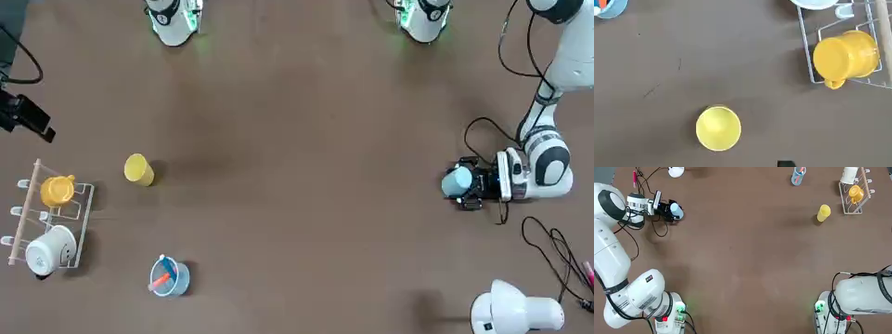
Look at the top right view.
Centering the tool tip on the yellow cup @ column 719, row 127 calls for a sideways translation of 36 millimeters to the right.
